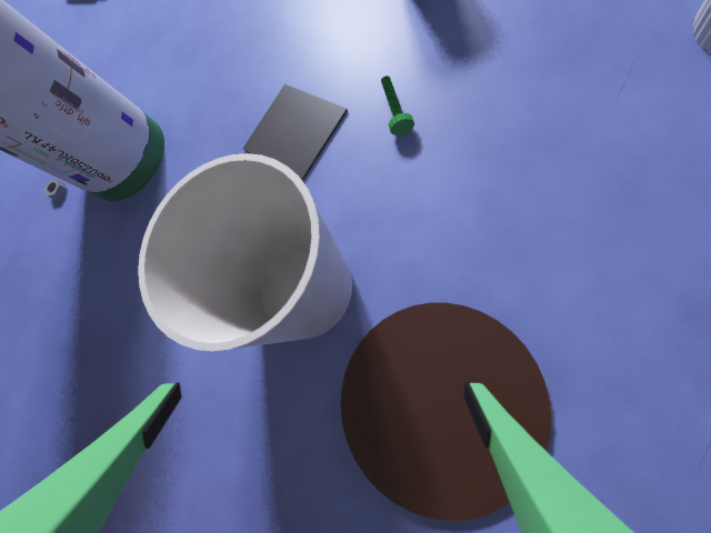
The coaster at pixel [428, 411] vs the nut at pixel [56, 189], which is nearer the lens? coaster
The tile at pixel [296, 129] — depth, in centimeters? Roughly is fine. 26
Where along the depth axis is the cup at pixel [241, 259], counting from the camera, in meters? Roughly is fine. 0.22
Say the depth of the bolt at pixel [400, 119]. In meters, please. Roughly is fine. 0.23
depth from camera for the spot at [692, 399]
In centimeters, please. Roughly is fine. 17
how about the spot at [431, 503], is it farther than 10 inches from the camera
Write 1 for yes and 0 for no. 0
